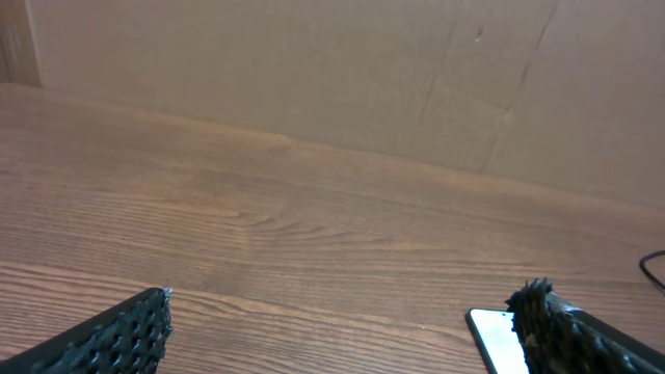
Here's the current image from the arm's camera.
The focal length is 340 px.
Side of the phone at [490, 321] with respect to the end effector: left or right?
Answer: Right.
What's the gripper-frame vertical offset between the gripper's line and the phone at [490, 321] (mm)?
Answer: 181 millimeters down.
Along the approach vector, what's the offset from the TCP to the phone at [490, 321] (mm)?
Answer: 160 millimeters.
